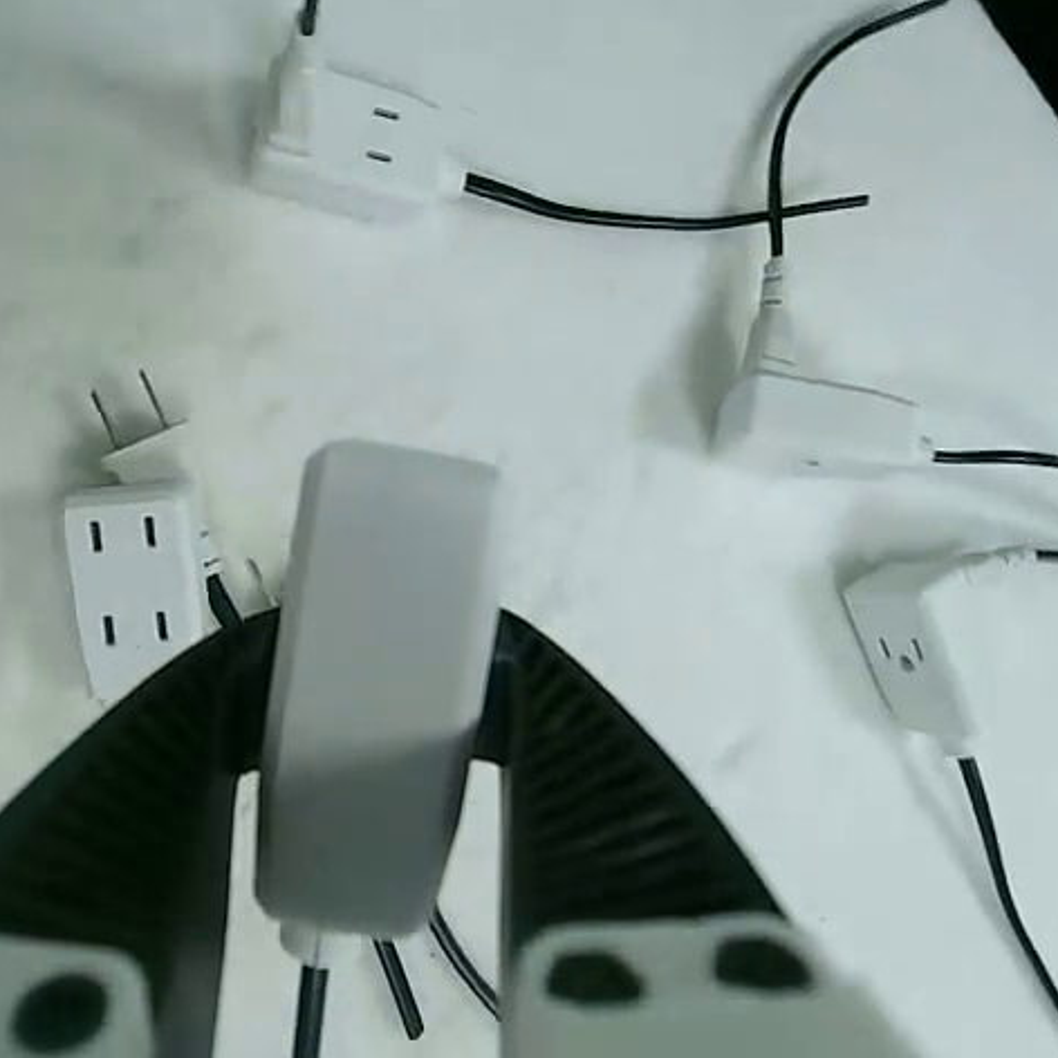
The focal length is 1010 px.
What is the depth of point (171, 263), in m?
0.259
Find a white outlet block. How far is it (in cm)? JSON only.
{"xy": [140, 577], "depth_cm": 22.6}
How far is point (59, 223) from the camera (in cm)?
25.2
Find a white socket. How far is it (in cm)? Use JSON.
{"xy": [357, 149], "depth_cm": 25.4}
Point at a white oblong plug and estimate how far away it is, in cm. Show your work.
Pixel: (379, 743)
Endpoints: (341, 931), (415, 450)
Size in pixels = √((415 − 341)² + (931 − 450)²) = 487 px
Physical size ≈ 5.6 cm
Depth = focal length × physical size ÷ size in pixels = 1010 × 5.6 ÷ 487 = 11.6 cm
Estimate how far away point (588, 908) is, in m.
0.083
